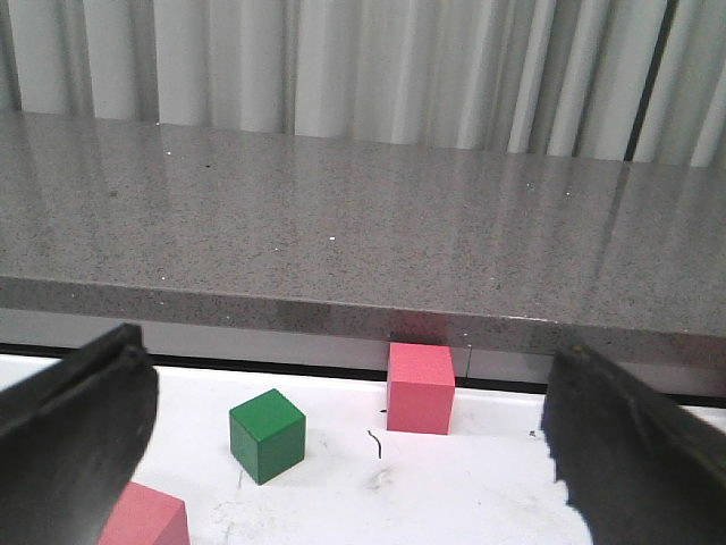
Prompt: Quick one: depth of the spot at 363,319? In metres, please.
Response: about 0.565 metres

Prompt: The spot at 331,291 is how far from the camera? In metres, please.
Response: about 0.578 metres

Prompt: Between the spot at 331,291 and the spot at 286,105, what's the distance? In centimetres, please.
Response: about 67.6 centimetres

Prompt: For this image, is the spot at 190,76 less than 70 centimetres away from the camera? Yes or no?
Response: no

